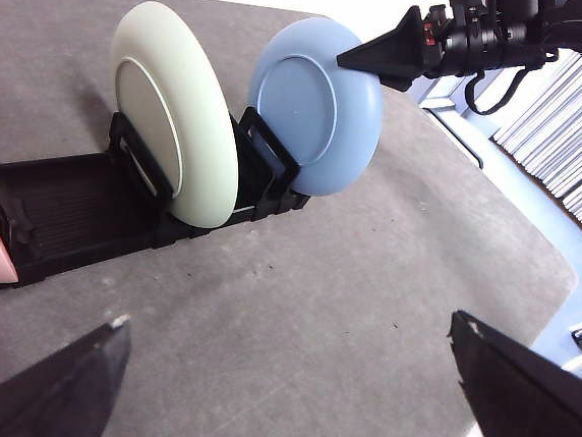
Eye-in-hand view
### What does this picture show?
A black robot gripper reaches a blue plate standing in a black rack beside a pale green plate on a grey surface.

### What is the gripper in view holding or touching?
A blue plate

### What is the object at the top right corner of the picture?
It is a black robotic gripper arm.

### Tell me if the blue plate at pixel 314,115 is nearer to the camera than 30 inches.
yes

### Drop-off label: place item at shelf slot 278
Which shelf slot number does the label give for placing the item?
Slot 278

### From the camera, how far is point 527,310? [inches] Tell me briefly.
Depth: 27.9 inches.

